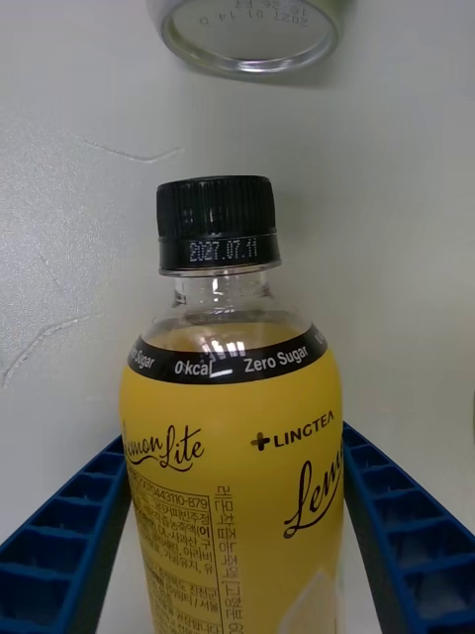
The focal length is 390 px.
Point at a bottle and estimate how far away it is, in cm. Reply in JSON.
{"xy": [233, 426], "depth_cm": 8.3}
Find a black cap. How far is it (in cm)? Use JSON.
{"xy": [215, 221], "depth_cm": 9.0}
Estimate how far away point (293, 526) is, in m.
0.091
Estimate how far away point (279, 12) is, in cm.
8.8
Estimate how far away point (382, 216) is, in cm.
14.9
